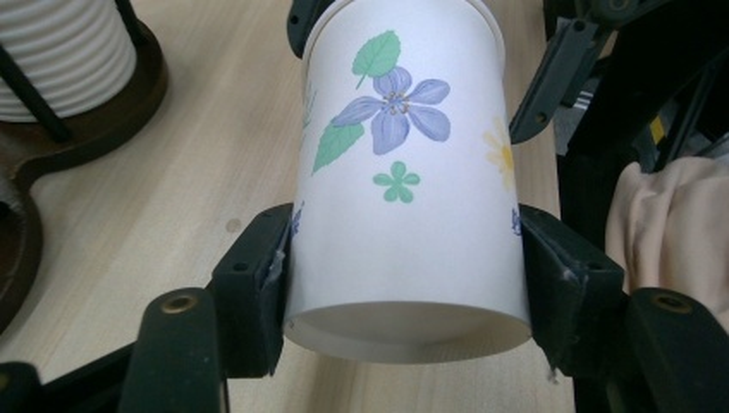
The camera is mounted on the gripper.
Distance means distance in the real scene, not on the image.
The spot at pixel (566, 166) and the spot at pixel (502, 305) sit about 11.5 inches from each other.
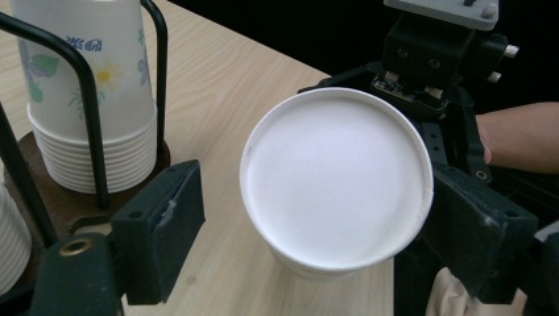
The spot at pixel (455, 65) and the spot at pixel (460, 92) sit about 1.4 inches from each other.
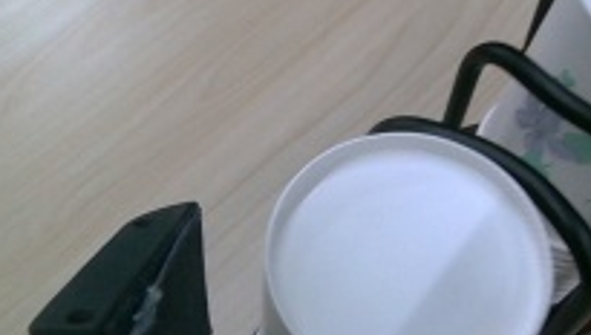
The spot at pixel (206, 73) and the spot at pixel (50, 99) sit about 3.0 inches from each other.
